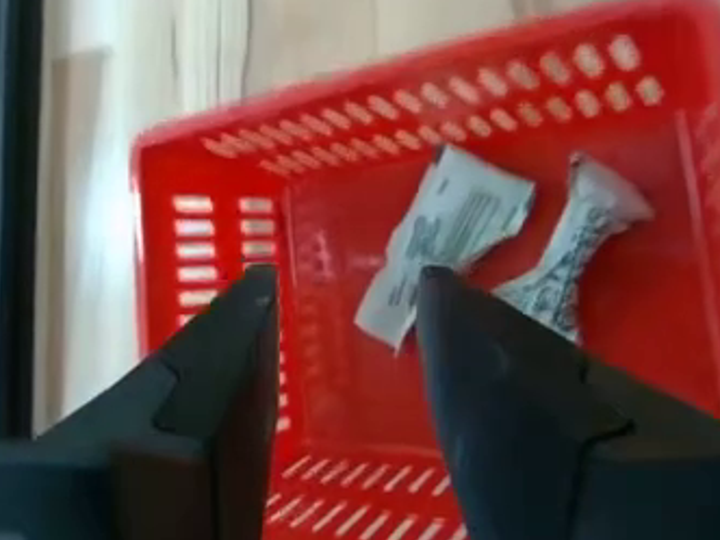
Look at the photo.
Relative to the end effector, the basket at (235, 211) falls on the left.
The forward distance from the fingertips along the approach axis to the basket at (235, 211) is 10.8 cm.
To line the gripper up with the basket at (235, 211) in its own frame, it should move 2.7 cm left and 3.1 cm down.
